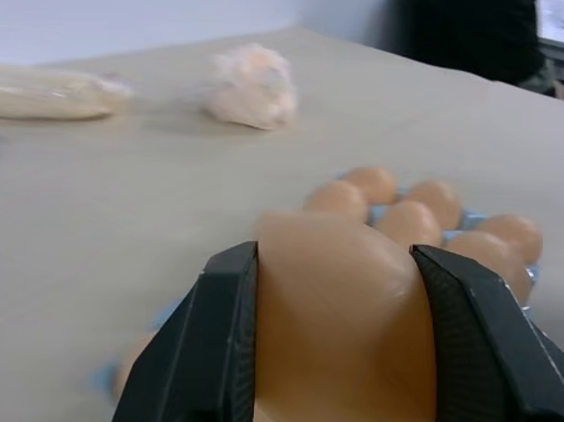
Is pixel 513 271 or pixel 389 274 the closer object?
pixel 389 274

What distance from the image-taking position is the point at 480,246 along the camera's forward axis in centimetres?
25.7

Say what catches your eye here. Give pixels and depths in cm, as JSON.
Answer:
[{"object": "egg", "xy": [343, 346], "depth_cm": 8.3}]

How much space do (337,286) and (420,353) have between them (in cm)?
1.8

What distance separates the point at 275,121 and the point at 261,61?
6.0 cm

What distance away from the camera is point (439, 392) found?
0.08 meters

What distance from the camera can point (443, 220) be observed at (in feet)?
1.01

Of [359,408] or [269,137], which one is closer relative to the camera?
[359,408]

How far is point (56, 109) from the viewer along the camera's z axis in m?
0.48

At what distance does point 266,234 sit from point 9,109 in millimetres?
469

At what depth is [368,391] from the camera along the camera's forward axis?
82 millimetres

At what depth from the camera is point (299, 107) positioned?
0.57 meters

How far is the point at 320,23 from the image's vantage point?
92.1 cm

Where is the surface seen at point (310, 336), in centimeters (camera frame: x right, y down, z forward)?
(0.5, 2.2, 8.4)

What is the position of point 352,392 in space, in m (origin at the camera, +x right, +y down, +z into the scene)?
(0.012, 0.031, 0.082)

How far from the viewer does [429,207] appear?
0.31 metres

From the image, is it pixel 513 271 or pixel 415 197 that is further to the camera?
pixel 415 197
